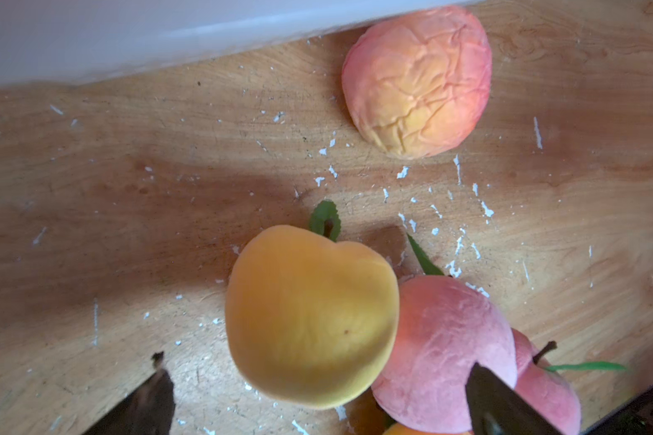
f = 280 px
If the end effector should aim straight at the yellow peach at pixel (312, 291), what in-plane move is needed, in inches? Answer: 0.0 inches to the right, 0.9 inches up
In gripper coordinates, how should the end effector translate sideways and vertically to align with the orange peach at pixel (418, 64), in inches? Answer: 1.9 inches to the right, 3.6 inches up
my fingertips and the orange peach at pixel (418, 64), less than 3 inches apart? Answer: no
